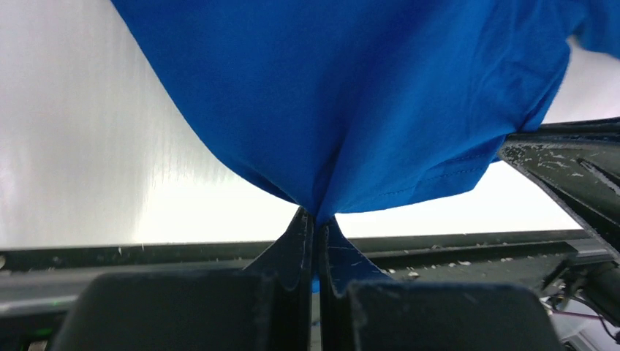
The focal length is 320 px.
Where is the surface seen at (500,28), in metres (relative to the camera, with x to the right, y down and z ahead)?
(0.087, -0.069, 0.147)

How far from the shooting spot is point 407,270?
0.272 meters

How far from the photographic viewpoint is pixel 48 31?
0.101 metres

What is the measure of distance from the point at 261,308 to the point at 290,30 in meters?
0.114

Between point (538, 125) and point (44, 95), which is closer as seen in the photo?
point (44, 95)

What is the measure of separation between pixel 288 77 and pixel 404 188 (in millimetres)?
79

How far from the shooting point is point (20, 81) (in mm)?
107

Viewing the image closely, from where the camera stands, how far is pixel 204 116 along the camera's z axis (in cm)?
13.2

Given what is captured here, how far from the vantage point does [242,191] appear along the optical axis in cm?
16.6

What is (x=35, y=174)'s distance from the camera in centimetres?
12.7

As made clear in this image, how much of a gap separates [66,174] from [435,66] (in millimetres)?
165

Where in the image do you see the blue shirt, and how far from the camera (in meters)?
(352, 95), 0.140 meters

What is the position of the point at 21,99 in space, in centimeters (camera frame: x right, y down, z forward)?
(-10.3, -2.7, 11.0)

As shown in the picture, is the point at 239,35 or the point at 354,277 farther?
the point at 239,35

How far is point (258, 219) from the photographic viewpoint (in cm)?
18.3

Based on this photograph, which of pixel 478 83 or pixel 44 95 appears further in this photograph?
pixel 478 83

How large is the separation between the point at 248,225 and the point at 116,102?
94 millimetres

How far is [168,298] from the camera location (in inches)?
1.26
